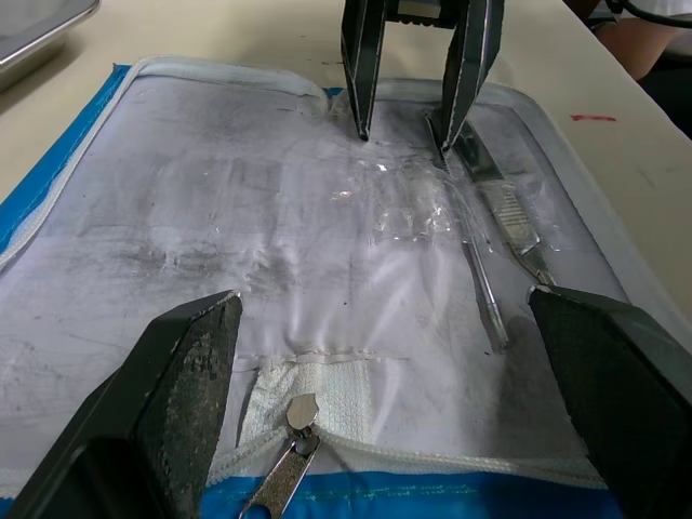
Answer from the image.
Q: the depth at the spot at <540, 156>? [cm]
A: 16.4 cm
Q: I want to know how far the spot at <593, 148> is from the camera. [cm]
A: 16.9 cm
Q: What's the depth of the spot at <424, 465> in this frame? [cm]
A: 8.3 cm
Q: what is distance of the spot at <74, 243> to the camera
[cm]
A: 12.1 cm
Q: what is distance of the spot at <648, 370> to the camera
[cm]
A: 6.2 cm
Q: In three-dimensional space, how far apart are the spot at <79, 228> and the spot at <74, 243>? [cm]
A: 0.6 cm
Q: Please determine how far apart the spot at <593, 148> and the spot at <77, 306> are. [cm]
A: 18.6 cm
